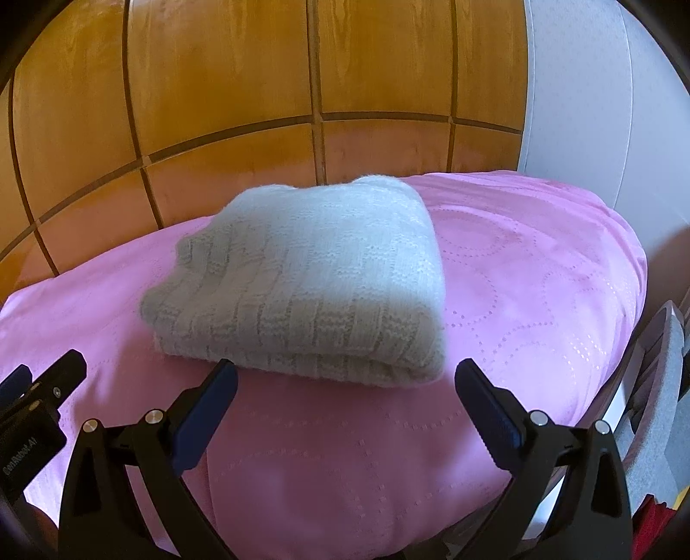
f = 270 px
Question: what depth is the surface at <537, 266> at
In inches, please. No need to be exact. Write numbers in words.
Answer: Ten inches

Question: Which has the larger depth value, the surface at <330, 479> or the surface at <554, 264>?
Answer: The surface at <554, 264>

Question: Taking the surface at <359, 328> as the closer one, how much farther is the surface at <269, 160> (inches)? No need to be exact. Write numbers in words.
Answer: Fourteen inches

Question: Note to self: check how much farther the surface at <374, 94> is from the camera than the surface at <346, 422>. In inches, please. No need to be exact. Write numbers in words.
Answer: Twelve inches

